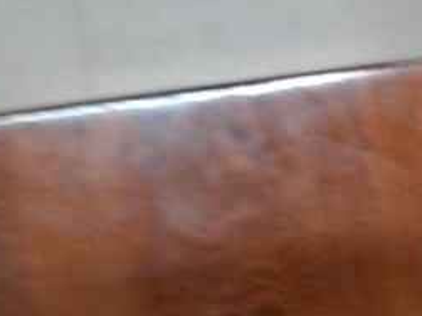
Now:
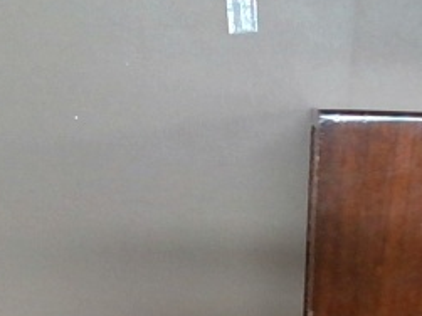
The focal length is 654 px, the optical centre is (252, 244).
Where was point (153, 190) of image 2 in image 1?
out of view
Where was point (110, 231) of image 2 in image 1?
out of view
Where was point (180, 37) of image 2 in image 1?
out of view
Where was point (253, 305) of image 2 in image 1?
out of view
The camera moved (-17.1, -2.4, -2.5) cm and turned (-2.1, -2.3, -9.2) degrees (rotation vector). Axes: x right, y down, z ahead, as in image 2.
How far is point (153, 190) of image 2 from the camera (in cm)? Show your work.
Match in image 1: out of view, so can't triangulate
Depth ≈ 57.3 cm
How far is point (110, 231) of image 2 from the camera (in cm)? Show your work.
Match in image 1: out of view, so can't triangulate
Depth ≈ 58.3 cm
